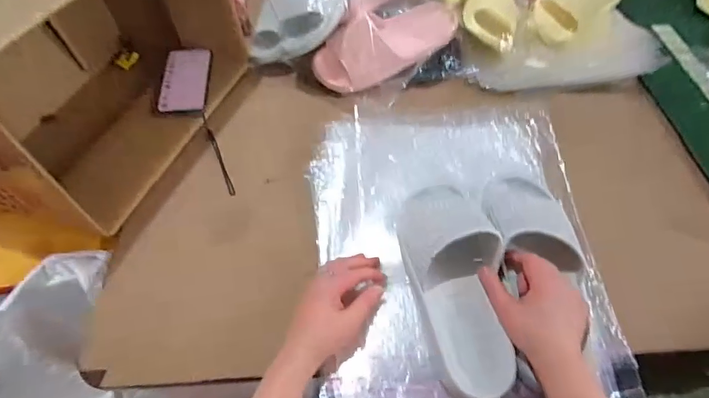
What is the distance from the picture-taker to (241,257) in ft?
1.96

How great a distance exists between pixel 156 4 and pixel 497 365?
0.80m

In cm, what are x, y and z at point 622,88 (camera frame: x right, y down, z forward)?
(50.4, -20.8, 77.5)

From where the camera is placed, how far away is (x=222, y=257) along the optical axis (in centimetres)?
58.8

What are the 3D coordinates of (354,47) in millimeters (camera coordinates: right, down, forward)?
(1, -260, 727)

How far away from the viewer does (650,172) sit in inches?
27.51

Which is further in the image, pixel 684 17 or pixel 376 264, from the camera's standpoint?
pixel 684 17

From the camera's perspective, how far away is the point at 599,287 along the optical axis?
19.93 inches

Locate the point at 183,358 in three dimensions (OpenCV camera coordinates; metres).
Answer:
(-0.214, 0.201, 0.529)

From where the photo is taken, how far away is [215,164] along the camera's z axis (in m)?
0.66

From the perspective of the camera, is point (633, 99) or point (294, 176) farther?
point (633, 99)

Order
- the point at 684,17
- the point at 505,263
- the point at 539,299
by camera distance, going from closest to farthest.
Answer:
the point at 539,299 → the point at 505,263 → the point at 684,17

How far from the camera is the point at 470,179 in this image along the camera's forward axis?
0.61 meters

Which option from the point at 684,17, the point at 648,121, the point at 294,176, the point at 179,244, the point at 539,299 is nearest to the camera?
the point at 539,299

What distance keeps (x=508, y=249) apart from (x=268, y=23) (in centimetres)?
59.4

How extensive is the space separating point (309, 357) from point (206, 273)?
0.698ft

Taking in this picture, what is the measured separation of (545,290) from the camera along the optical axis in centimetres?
45.2

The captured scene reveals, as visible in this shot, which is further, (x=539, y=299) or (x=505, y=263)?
(x=505, y=263)

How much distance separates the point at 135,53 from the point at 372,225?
620 millimetres

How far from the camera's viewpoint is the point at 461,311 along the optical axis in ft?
1.53

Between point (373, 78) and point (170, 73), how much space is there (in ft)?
1.17

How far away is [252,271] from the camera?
1.958ft

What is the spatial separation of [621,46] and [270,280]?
821 millimetres
